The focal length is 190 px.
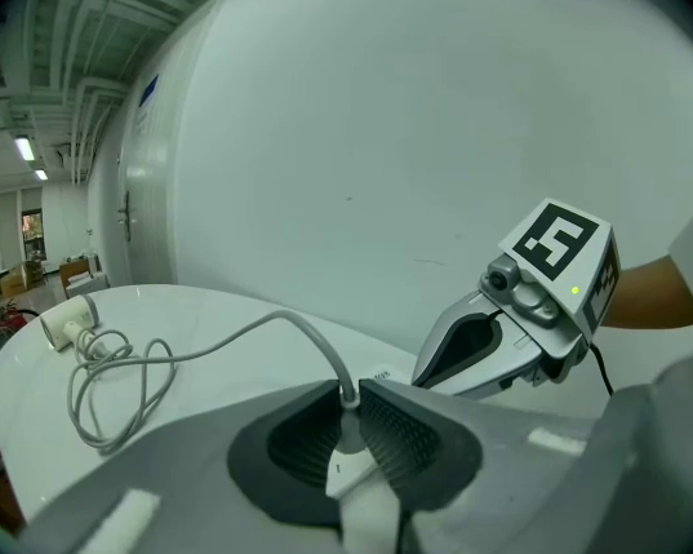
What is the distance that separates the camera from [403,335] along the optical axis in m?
0.364

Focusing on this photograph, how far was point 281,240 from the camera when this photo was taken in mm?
414

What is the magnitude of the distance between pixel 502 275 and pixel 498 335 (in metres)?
0.047

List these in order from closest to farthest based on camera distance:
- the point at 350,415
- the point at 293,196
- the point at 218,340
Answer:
the point at 350,415
the point at 218,340
the point at 293,196

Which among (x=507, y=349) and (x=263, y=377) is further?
(x=263, y=377)

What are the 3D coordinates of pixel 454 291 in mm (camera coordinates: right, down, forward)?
(188, 24, 312)

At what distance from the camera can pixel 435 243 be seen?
0.308 meters

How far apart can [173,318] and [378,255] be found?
43.5 cm

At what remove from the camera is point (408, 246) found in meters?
0.325

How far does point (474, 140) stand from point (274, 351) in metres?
0.473

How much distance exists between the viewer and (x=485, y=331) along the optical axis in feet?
0.498

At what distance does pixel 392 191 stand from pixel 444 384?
0.292 metres

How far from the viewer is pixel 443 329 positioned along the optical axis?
16.7cm

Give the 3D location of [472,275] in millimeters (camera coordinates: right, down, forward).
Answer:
(213, -3, 296)

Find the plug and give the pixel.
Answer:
(346, 442)

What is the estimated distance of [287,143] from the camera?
0.356 meters

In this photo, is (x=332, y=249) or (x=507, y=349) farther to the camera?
(x=332, y=249)

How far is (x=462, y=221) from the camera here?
0.931ft
